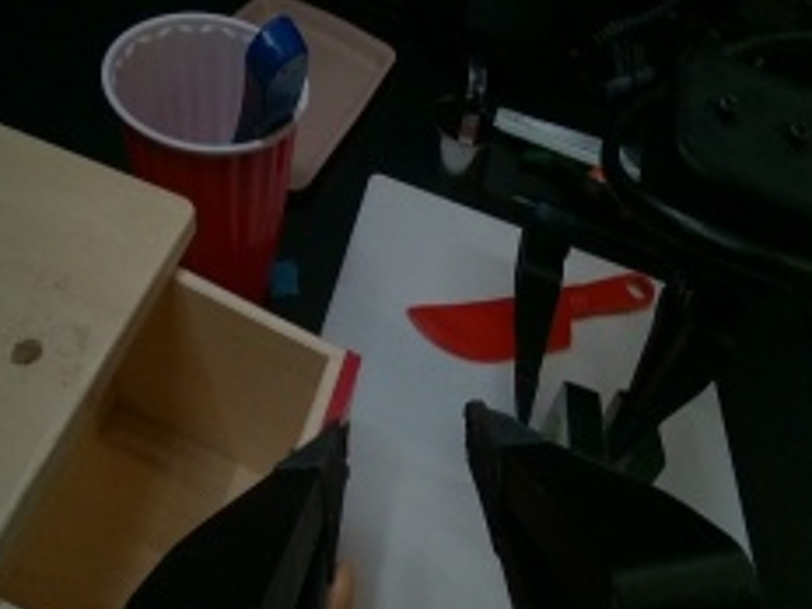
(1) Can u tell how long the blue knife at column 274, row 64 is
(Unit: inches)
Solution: ~1.9 in
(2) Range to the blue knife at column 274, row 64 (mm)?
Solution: ~206 mm
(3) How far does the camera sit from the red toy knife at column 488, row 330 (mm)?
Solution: ~358 mm
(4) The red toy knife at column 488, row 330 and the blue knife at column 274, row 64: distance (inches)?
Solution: ~7.8 in
